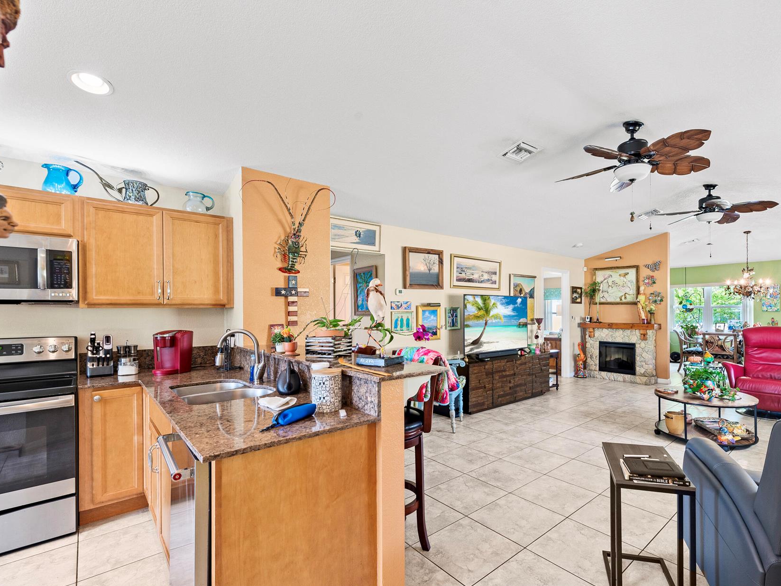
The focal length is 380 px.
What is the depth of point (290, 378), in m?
2.008
